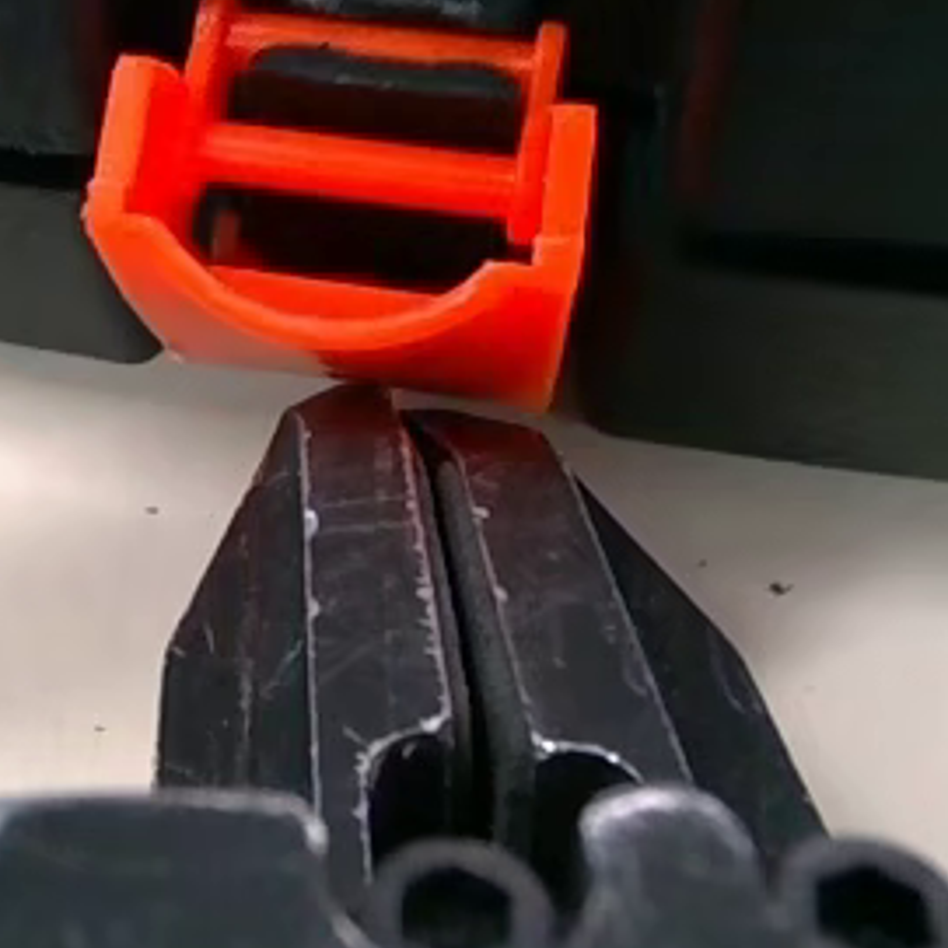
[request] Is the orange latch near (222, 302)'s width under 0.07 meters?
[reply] yep
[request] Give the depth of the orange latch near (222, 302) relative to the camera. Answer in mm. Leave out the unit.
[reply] 78
